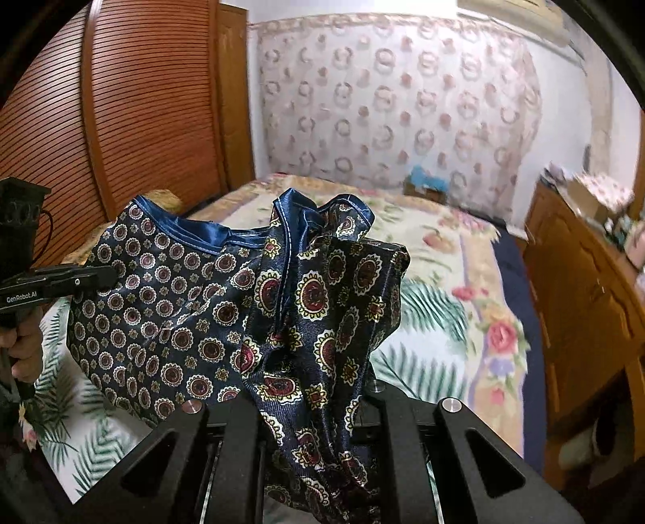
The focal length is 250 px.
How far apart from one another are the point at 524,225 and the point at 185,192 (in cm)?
236.2

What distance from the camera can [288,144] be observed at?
2.025 m

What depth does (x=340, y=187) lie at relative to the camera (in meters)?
1.384

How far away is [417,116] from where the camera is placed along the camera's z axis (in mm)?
1479

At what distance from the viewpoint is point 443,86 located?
48.72 inches

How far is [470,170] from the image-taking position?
5.004ft

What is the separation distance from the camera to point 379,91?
1462mm

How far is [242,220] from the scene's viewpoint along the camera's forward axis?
1.055 m

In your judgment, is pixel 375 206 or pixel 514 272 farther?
pixel 375 206

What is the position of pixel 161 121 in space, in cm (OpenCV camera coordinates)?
(-71.1, -69.2, 79.1)

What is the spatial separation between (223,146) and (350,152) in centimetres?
108.3

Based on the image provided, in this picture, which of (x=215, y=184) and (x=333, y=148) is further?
(x=333, y=148)

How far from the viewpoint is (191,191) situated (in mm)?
1123

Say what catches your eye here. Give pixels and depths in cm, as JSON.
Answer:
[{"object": "bed", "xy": [463, 257], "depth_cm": 89.2}]

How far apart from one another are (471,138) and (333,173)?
1.195 metres

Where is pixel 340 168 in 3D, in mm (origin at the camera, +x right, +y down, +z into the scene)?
(172, -914, 1983)

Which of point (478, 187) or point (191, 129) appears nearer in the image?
point (191, 129)

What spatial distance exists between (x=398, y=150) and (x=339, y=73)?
78.5 cm
